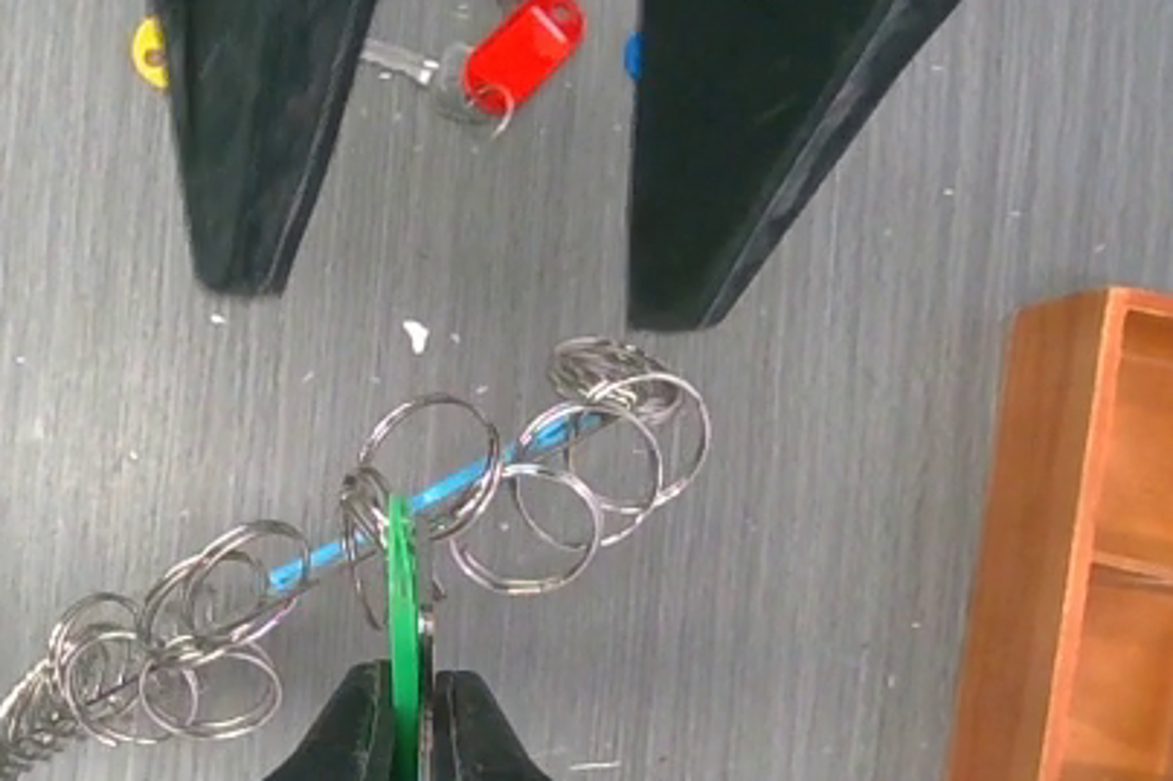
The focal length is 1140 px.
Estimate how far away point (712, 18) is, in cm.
13.5
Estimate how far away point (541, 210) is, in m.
0.373
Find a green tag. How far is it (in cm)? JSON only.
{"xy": [405, 587], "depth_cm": 12.6}
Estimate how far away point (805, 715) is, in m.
0.394
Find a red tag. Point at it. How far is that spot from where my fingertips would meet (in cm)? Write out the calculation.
Where the fingertips would meet: pixel (415, 693), depth ~ 14.9 cm
Red tag: pixel (509, 65), depth ~ 36.4 cm
Ahead = object depth - fingertip depth = 36.4 - 14.9 = 21.5 cm
Right of the fingertips ~ 2.7 cm
Down from the fingertips ~ -17.5 cm
Total distance = sqrt(ahead**2 + right**2 + down**2) = sqrt(21.5**2 + 2.7**2 + (-17.5)**2) = 27.9 cm
